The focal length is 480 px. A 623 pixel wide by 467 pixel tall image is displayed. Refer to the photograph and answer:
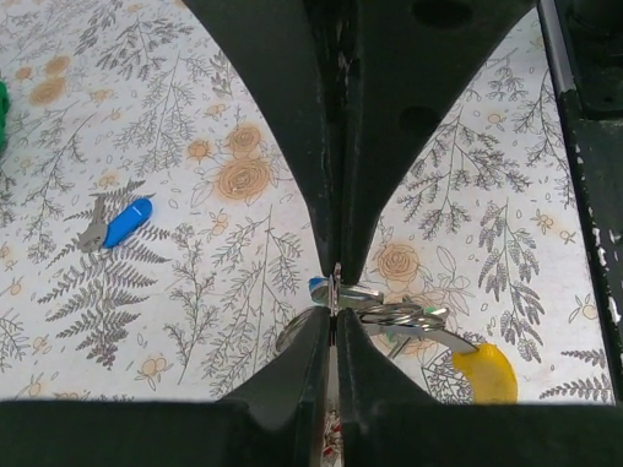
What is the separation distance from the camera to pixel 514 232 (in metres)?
0.294

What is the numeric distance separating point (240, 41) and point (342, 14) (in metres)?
0.018

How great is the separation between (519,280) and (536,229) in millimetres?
38

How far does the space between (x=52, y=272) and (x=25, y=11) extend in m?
0.403

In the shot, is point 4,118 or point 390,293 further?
point 4,118

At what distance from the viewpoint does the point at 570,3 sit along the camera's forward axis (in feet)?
1.227

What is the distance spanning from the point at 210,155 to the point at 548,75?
27.2 cm

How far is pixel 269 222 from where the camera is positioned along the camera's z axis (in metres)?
0.344

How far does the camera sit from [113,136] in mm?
435

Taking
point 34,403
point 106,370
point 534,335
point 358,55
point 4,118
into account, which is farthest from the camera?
point 4,118

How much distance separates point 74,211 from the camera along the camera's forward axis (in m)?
0.395

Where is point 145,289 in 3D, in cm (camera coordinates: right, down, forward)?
(-11.5, 3.9, 33.7)

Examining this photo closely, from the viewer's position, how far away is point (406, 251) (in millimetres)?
305

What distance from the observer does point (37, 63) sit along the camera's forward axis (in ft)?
1.741

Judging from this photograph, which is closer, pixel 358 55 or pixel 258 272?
pixel 358 55

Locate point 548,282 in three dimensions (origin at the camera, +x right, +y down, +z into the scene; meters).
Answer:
(0.140, 0.029, 0.272)

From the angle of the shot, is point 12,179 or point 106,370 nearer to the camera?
point 106,370

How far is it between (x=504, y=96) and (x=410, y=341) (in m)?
0.208

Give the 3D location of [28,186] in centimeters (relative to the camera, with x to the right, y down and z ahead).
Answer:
(-24.2, -4.0, 42.4)

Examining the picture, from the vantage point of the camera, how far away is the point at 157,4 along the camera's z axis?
21.33 inches

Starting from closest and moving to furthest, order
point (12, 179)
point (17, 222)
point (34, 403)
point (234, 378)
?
point (34, 403), point (234, 378), point (17, 222), point (12, 179)

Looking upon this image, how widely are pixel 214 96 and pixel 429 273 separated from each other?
25.9cm

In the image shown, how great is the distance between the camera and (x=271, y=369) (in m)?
0.094
